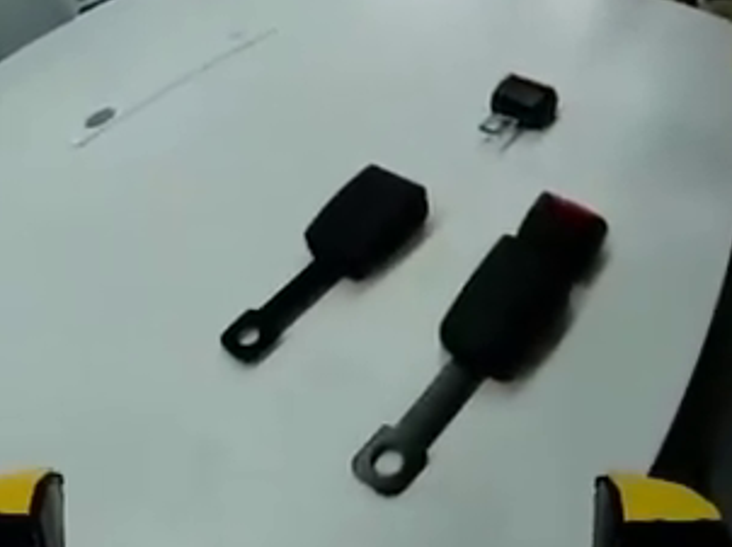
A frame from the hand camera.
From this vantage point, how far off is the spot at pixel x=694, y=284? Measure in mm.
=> 286 mm
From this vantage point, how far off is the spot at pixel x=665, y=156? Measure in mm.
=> 367 mm
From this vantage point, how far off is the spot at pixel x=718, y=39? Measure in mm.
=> 509 mm
